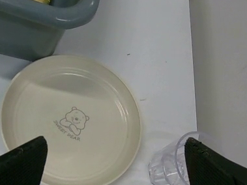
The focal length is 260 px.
| the cream plate at (74, 124) horizontal side vs hand | left |
| tool tip to the cream plate at (74, 124) along axis | 14.0 cm |
